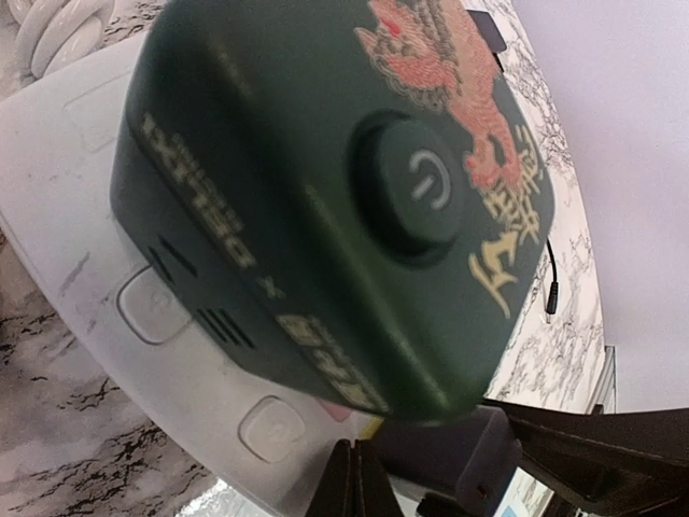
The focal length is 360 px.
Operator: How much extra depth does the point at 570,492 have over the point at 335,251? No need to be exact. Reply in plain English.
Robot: The distance from the camera to the point at 570,492 minus the distance to the point at 335,251 comes out to 2 inches.
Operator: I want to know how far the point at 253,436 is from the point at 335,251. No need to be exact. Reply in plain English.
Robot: The distance separating the point at 253,436 and the point at 335,251 is roughly 3 inches.
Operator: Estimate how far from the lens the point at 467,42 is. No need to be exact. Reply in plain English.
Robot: Relative to the camera, the point at 467,42 sits at a depth of 2 inches.
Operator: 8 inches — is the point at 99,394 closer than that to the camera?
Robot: yes
